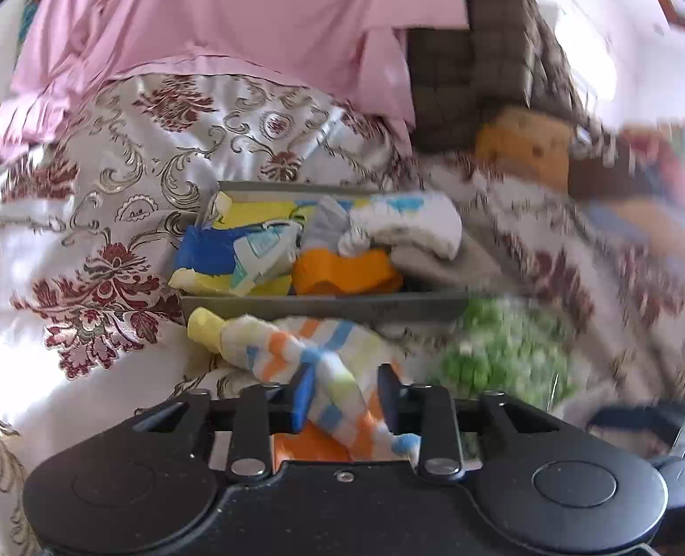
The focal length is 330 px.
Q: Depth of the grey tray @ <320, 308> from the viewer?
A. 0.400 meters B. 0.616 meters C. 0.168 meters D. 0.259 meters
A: D.
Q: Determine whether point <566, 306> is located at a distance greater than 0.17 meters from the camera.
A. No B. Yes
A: B.
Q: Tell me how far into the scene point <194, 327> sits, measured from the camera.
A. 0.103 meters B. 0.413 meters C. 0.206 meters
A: C.
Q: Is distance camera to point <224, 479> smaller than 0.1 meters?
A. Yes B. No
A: A.
